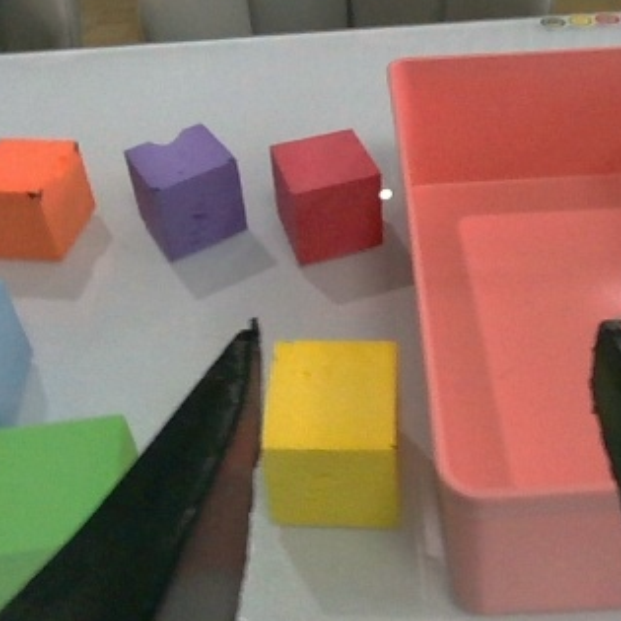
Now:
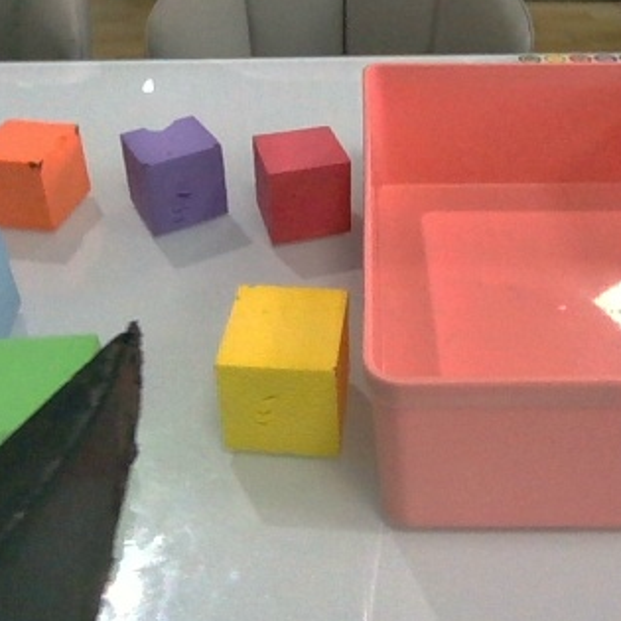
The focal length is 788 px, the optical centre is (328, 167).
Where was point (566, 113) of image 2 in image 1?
[611, 101]
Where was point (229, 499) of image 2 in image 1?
[283, 586]
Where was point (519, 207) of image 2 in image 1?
[562, 206]
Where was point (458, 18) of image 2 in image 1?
out of view
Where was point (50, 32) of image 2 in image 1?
[35, 16]
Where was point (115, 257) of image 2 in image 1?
[130, 288]
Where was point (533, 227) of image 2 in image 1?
[579, 229]
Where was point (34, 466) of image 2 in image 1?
on the gripper
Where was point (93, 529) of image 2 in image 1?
on the gripper
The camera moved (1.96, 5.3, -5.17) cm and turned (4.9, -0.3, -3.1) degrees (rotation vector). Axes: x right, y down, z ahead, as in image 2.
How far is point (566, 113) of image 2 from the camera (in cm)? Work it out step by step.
Match in image 1: (611, 101)
Lens distortion: small
Without the rotation = (611, 101) rotated by (-4.9, 0.3, 3.1) degrees = (616, 184)
Parallax in y = 184 − 113 = 71 px
Pixels from centre = 184 − 167 = 17 px
Depth = (focal length × move down − pixels from centre × move ahead) ÷ parallax = (788 × 5.3 − 17 × (-5.17)) ÷ 71 = (4176.4 − (-87.89)) ÷ 71 = 4264.29 ÷ 71 = 60.1 cm
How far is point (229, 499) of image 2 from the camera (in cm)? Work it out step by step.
Match in image 1: (283, 586)
Lens distortion: small
Without the rotation = (283, 586) rotated by (-4.9, 0.3, 3.1) degrees = (259, 673)
Parallax in y = 673 − 499 = 174 px
Pixels from centre = 673 − 167 = 506 px
Depth = (focal length × move down − pixels from centre × move ahead) ÷ parallax = (788 × 5.3 − 506 × (-5.17)) ÷ 174 = (4176.4 − (-2616.02)) ÷ 174 = 6792.42 ÷ 174 = 39.0 cm
